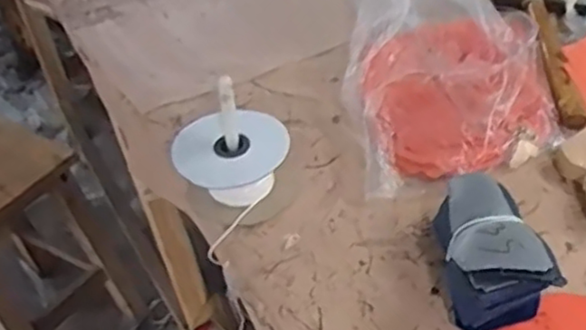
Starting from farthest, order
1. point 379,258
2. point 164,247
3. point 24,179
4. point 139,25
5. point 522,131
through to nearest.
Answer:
point 24,179 > point 164,247 > point 139,25 > point 522,131 > point 379,258

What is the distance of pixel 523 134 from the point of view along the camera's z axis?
1.925 feet

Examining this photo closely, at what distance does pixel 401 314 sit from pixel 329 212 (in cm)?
11.9

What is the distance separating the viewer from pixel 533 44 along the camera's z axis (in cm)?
68.1

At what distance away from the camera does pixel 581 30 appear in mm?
700

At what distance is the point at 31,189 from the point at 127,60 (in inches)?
16.69

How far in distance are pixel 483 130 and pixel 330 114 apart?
0.160m

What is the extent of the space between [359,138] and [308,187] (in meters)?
0.066

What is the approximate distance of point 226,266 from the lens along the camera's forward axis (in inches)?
23.12

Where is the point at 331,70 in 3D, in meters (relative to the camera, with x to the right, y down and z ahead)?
(0.045, -0.102, 0.730)

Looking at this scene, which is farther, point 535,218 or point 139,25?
point 139,25

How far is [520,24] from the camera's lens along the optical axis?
0.734m

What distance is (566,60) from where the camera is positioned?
65.2 cm

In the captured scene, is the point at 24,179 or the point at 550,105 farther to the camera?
the point at 24,179

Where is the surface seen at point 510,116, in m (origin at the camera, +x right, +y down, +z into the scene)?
(0.204, -0.046, 0.603)

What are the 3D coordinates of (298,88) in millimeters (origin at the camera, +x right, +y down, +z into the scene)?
(9, -79, 708)

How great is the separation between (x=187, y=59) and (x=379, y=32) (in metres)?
0.208

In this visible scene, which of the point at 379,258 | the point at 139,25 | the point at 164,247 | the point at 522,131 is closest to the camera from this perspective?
the point at 379,258

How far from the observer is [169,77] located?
72.6cm

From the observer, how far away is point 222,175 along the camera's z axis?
0.555 m

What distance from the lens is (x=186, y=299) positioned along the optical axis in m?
1.069

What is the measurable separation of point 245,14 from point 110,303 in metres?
0.808
